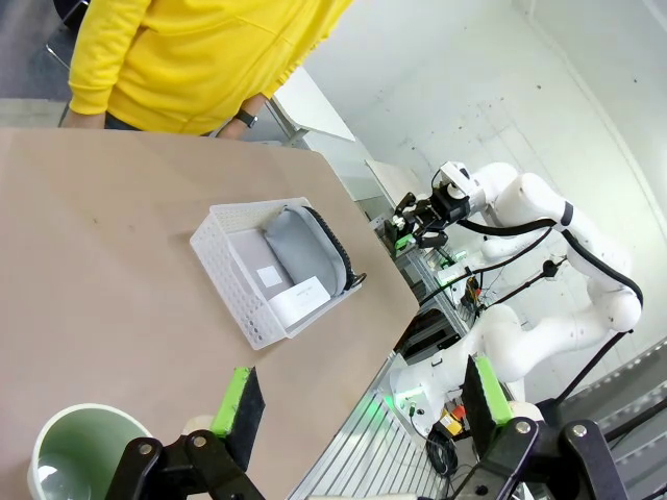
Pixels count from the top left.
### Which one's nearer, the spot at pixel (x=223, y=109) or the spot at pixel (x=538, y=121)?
The spot at pixel (x=223, y=109).

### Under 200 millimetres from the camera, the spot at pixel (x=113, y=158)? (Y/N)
N.

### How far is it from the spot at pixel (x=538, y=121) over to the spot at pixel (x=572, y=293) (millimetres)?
About 1592 millimetres.

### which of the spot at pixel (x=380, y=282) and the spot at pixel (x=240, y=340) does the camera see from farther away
The spot at pixel (x=380, y=282).

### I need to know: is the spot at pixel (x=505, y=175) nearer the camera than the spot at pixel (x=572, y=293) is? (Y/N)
Y.

